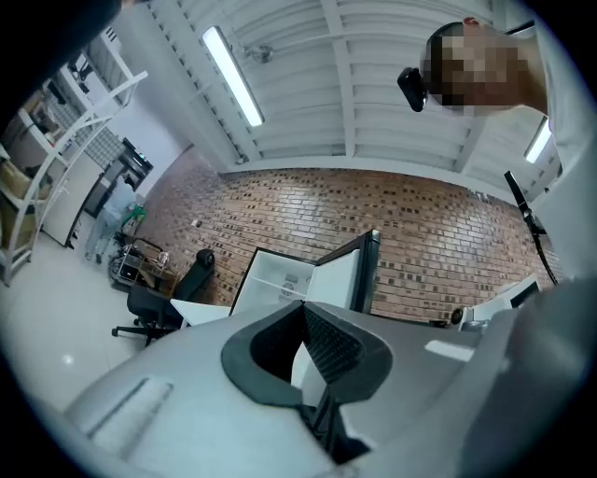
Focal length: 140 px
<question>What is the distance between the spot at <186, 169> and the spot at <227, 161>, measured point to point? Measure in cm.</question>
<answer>~255.5 cm</answer>
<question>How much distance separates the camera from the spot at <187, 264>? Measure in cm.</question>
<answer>~144.0 cm</answer>
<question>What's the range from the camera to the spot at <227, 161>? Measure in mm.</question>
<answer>~2076 mm</answer>
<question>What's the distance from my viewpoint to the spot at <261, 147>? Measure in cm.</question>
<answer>~203.7 cm</answer>
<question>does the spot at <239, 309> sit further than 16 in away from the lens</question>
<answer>yes</answer>
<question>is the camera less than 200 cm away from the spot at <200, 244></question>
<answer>yes</answer>
